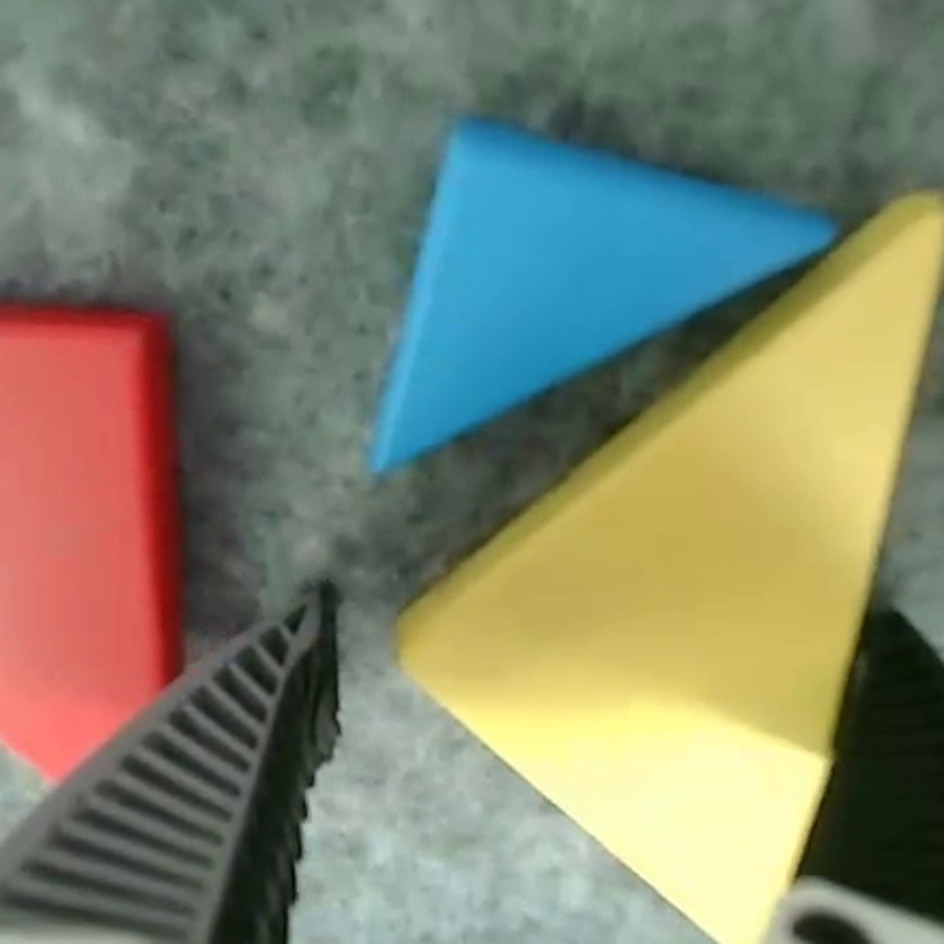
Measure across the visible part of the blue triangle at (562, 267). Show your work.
Physical size: about 2.2 cm
Edge pixels: (489, 122), (608, 356)
Size in the image = sqrt((608 - 489)^2 + (356 - 122)^2) = 263 px
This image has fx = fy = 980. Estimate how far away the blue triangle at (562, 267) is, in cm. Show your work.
Depth = focal length * physical size / size in the image = 980 * 2.2 / 263 = 8.2 cm
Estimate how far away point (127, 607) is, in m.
0.099
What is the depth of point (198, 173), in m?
0.089
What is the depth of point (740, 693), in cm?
10.2
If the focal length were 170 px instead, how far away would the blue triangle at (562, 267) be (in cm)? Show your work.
Depth = focal length * physical size / size in the image = 170 * 2.2 / 263 = 1.4 cm
